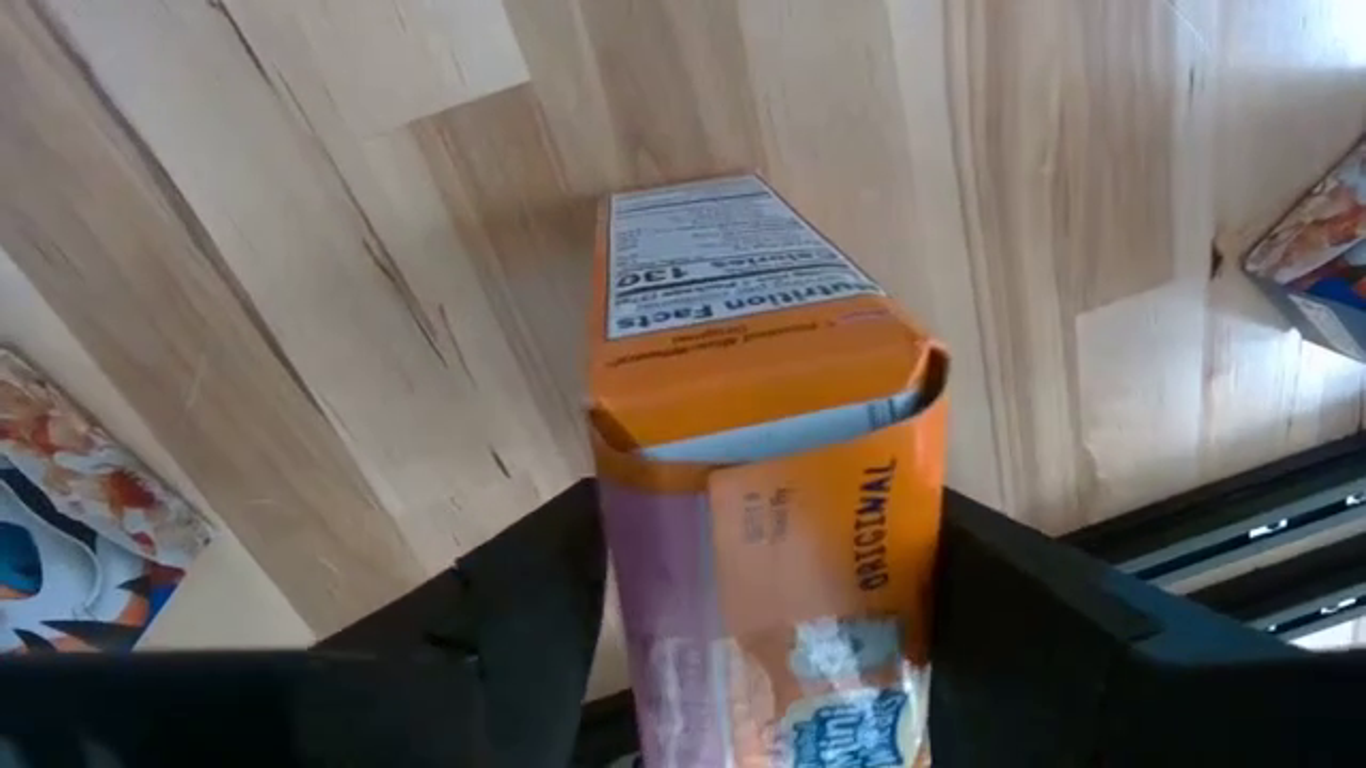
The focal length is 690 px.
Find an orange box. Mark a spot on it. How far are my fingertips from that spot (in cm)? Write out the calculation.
Where the fingertips would meet: pixel (763, 501), depth: about 10.9 cm
Orange box: pixel (771, 376), depth: about 7.3 cm
Forward = object depth - fingertip depth = 7.3 - 10.9 = -3.6 cm
Right of the fingertips: about -0.3 cm
Down from the fingertips: about -1.9 cm
Distance = sqrt(forward^2 + right^2 + down^2) = sqrt((-3.6)^2 + (-0.3)^2 + (-1.9)^2) = 4.1 cm
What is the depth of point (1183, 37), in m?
0.183
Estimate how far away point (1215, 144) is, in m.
0.198
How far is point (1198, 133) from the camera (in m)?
0.195
